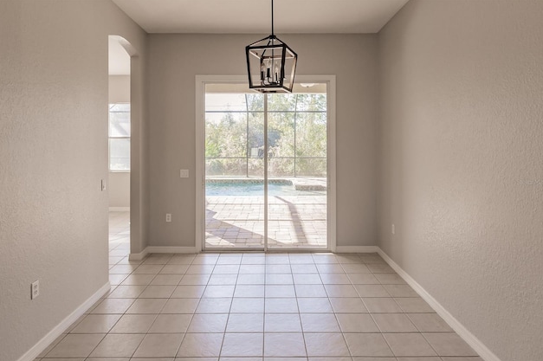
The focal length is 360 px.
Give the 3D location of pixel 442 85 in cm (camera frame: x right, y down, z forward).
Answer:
(133, -74, 284)

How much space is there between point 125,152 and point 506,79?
7.42m

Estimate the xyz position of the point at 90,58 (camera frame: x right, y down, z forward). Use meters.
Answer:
(-1.49, -1.01, 3.00)

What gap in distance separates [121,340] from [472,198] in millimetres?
2512

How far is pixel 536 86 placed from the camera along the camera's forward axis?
71.6 inches

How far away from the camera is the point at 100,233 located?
10.5 feet

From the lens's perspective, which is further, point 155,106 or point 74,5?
point 155,106

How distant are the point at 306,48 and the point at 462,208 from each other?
282 cm

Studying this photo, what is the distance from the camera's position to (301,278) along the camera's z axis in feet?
12.0

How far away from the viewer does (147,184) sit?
4494 mm

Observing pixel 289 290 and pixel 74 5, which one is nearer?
pixel 74 5

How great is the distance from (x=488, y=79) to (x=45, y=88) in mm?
2807

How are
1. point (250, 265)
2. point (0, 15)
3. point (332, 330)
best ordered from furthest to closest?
point (250, 265)
point (332, 330)
point (0, 15)

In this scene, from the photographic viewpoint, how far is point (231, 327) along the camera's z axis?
260cm

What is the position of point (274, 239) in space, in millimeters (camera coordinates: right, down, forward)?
(45, 766, 4744)

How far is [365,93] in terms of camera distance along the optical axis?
4520mm

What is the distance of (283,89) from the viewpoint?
7.54 feet

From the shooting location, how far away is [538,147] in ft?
5.96

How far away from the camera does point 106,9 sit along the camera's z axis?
3.35 metres

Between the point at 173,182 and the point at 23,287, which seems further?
the point at 173,182

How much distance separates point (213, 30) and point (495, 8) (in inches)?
121

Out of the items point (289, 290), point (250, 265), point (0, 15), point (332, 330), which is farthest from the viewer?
point (250, 265)

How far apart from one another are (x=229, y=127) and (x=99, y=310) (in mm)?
2584
